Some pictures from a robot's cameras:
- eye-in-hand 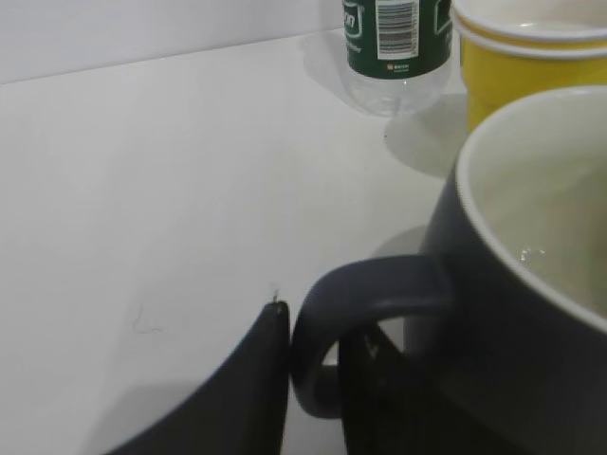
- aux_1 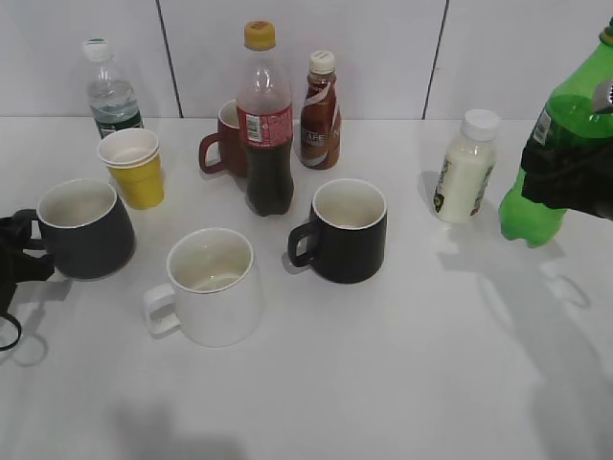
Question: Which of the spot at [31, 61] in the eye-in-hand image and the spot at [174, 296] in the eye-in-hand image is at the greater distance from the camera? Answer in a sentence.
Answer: The more distant is the spot at [31, 61] in the eye-in-hand image.

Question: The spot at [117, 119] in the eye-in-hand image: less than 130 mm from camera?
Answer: no

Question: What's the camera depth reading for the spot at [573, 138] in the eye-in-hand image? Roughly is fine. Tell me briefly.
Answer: Estimated at 129 mm.

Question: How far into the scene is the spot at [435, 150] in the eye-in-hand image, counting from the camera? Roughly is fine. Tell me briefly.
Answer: 242 mm.

